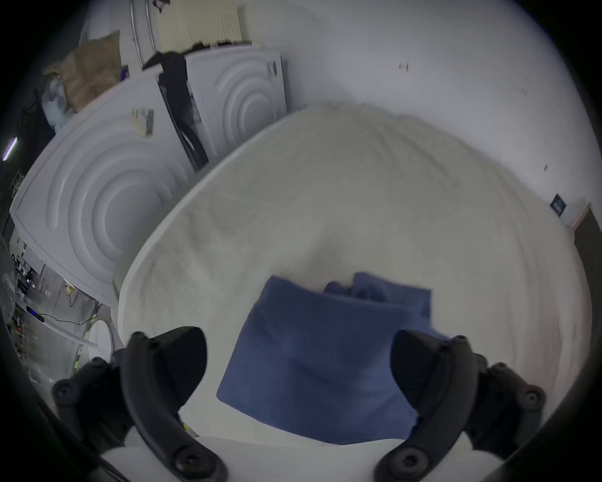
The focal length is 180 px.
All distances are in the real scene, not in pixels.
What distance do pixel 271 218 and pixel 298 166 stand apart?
0.158 meters

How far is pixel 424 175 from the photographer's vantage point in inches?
13.83

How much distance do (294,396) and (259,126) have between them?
0.944 meters

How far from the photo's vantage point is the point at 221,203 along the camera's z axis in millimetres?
331

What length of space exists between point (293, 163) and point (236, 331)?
352 mm

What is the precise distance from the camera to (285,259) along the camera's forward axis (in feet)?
0.842

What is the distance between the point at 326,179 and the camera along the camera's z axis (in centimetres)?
34.7

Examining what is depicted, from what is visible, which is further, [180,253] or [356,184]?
[356,184]

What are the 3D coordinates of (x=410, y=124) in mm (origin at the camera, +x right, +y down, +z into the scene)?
(468, -498, 572)

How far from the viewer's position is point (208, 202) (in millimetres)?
336

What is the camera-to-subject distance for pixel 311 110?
0.627 meters

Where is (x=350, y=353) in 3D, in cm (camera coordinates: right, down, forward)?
(5.4, 12.3, 16.7)

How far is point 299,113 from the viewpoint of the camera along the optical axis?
1.986 ft

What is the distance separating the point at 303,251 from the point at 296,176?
17.9 cm

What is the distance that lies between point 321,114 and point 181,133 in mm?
514

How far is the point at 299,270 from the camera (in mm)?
246

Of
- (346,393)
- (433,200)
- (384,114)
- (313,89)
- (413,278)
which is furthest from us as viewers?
(313,89)

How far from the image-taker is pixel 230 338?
0.656ft

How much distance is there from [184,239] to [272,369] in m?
0.267

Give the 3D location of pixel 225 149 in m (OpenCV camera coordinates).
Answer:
(-0.303, -0.368, 0.620)

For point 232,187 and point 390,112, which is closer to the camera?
point 232,187

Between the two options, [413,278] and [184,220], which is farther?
[184,220]

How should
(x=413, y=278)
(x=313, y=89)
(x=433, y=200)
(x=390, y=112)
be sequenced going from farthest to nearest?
(x=313, y=89)
(x=390, y=112)
(x=433, y=200)
(x=413, y=278)
